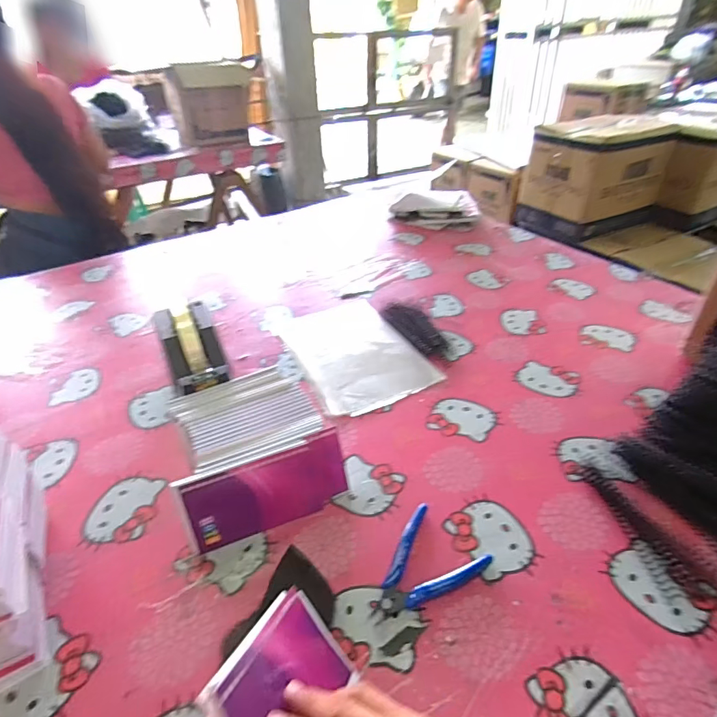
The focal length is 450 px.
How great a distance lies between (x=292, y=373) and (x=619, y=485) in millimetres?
438

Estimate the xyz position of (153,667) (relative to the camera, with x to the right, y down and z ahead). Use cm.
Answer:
(-16.8, 25.4, 36.9)

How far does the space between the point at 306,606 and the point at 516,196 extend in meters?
2.012

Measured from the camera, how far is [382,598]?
1.313 feet

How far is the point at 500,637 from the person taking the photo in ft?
1.241

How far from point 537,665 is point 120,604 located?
363mm

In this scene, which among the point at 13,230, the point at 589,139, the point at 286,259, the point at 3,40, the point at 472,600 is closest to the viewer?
the point at 472,600

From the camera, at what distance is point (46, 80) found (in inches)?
52.10

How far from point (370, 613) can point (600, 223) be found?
5.790 feet

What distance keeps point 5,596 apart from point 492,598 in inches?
15.11

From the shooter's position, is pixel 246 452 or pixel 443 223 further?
pixel 443 223

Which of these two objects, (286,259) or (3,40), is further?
(3,40)

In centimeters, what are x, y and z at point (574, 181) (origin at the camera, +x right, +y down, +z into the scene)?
(80.8, -66.2, 167.8)

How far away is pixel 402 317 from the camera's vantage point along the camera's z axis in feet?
2.462

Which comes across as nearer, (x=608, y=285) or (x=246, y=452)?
(x=246, y=452)

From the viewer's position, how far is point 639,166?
5.707 feet

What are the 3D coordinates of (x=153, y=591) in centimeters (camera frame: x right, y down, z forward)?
(-18.9, 21.6, 41.6)

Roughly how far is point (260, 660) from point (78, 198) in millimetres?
1600

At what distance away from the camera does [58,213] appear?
56.60 inches

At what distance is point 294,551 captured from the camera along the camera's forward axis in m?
0.413

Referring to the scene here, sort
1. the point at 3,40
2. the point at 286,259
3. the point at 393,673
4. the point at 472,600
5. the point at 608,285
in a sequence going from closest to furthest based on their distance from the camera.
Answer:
the point at 393,673 < the point at 472,600 < the point at 608,285 < the point at 286,259 < the point at 3,40

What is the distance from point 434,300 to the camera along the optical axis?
2.707 feet

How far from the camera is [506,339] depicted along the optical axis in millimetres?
724
